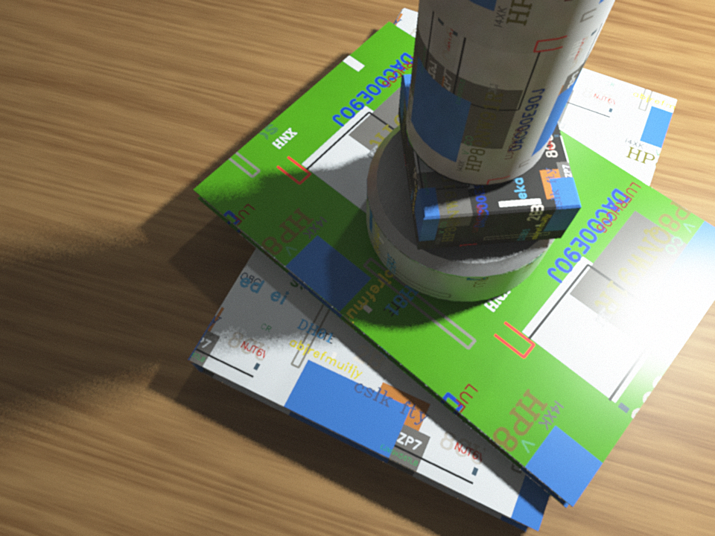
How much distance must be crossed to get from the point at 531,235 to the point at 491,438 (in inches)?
3.27

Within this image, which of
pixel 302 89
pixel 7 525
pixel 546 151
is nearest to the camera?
pixel 546 151

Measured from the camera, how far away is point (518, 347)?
0.26 m

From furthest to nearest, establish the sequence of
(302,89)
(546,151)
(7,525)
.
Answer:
1. (302,89)
2. (7,525)
3. (546,151)

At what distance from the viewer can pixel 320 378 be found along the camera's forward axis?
0.854ft

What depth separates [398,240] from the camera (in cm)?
24.1

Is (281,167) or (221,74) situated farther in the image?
(221,74)

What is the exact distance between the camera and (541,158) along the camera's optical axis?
0.734ft

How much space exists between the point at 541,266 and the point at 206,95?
216mm

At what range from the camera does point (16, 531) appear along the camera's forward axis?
0.833 feet

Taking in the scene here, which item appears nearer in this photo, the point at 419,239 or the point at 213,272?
the point at 419,239

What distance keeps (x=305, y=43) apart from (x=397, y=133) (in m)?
0.14

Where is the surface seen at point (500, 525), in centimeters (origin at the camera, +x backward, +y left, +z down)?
(-25.4, -6.1, 11.0)

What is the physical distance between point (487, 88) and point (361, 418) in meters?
0.15

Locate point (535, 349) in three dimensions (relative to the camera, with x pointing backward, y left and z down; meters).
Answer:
(-0.256, -0.076, 0.035)

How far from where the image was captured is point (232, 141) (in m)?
0.34

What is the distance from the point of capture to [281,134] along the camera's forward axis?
0.30 metres

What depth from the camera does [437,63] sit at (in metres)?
0.17

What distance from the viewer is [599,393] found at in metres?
0.25

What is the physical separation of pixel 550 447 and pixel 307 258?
0.13 metres

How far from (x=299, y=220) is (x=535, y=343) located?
0.12 metres

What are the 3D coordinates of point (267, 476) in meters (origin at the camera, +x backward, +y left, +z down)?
(-0.263, 0.040, 0.092)
